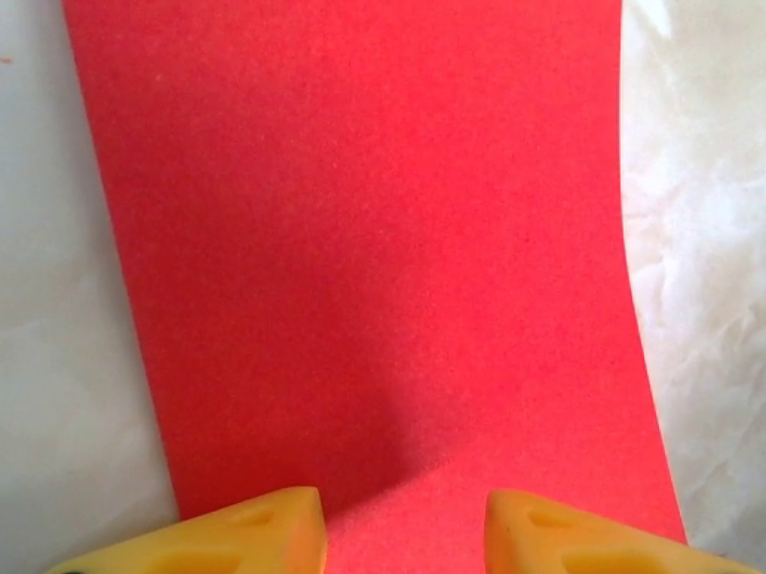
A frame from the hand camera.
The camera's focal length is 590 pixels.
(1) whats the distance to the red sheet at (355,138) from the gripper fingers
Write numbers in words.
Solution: six centimetres
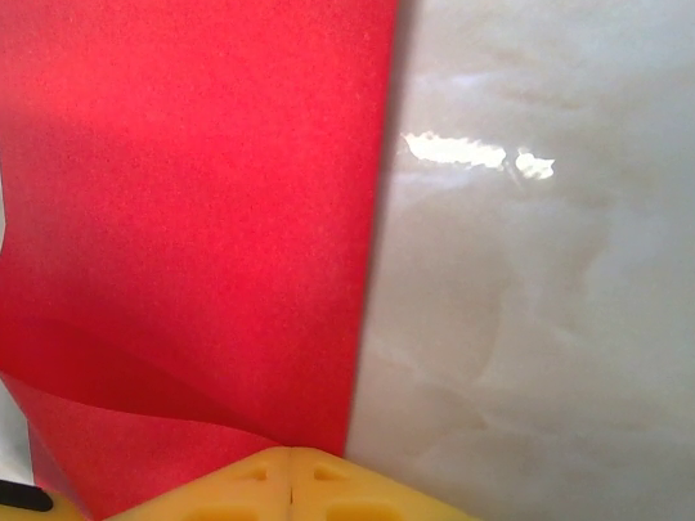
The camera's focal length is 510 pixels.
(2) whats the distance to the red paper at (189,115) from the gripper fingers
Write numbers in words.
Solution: seven centimetres
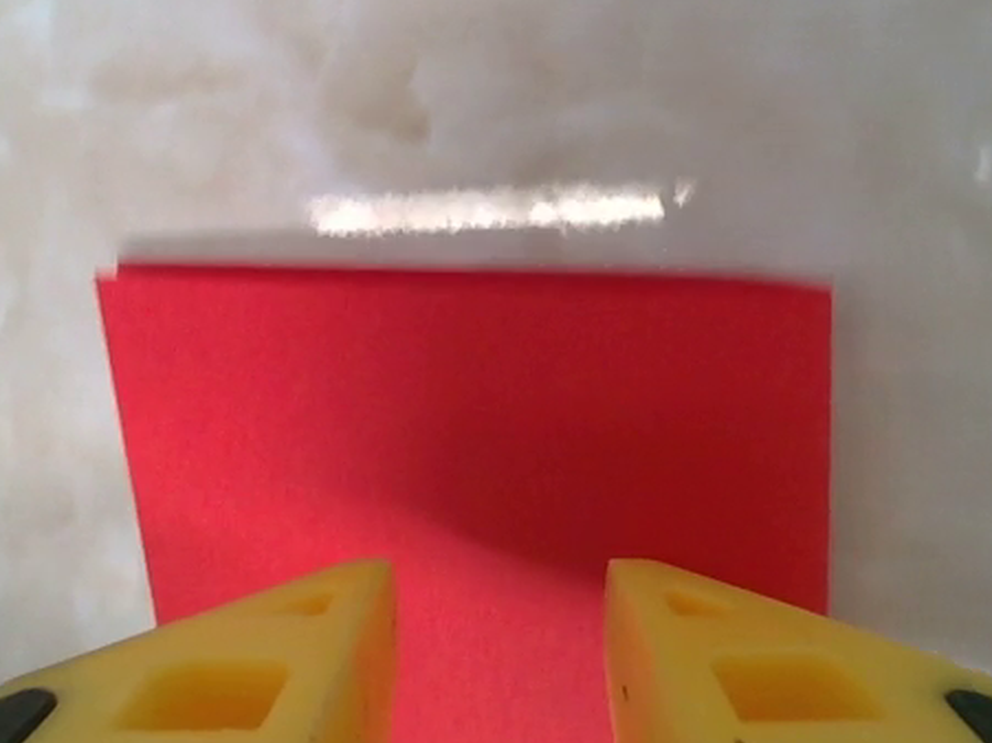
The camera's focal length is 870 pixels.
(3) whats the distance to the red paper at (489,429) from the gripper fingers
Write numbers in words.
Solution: two centimetres
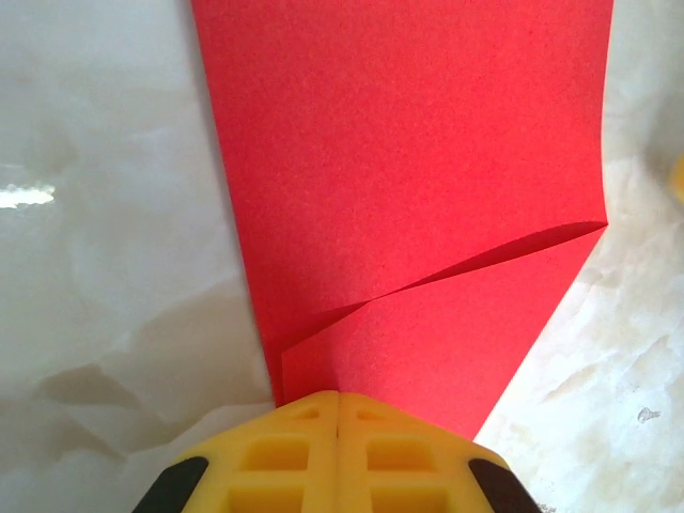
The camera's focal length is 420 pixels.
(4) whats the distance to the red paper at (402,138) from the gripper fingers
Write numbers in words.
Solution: six centimetres
